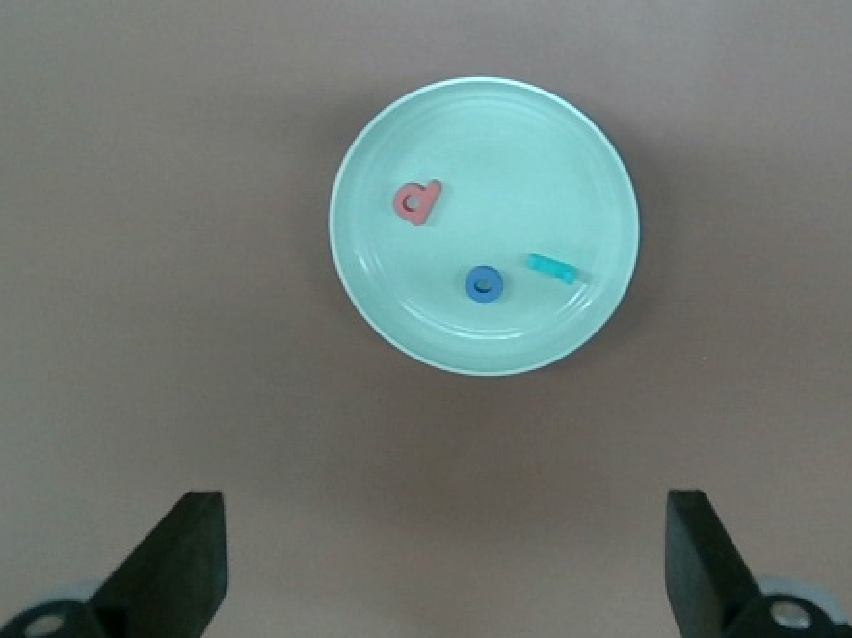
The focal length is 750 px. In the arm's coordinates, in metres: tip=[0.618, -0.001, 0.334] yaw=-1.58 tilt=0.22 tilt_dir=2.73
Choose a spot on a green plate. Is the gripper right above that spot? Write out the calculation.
Green plate: pixel (509, 151)
Where the gripper would land: (524, 169)
Offset right in the image ≈ -0.009 m
Offset up in the image ≈ 0.012 m
Image right, in the arm's axes = (cos(yaw), sin(yaw)) = (cos(-1.58), sin(-1.58)) = (-0.009, -1.000)
Image up, in the arm's axes = (-sin(yaw), cos(yaw)) = (1.000, -0.009)
Move = offset right × image right + offset up × image up = -0.009 × (-0.009, -1.000) + 0.012 × (1.000, -0.009) = (0.012, 0.009) m
Target = tip + move = (0.618, -0.001) + (0.012, 0.009) = (0.630, 0.008) m
Distance to move = √(0.012² + 0.009²) = 0.015 m
Lined up (within 0.02 m)? 0.015 < 0.02, so yes
